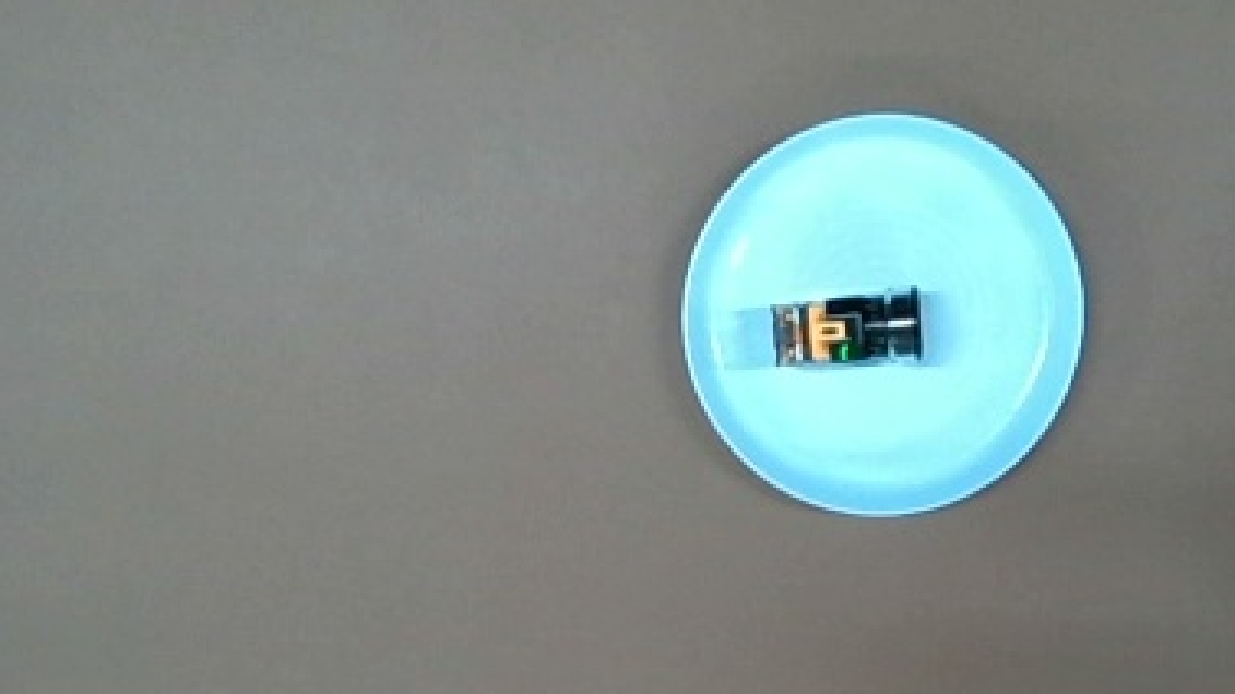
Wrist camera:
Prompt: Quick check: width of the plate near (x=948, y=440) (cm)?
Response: 18.9

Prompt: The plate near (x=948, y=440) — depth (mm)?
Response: 611

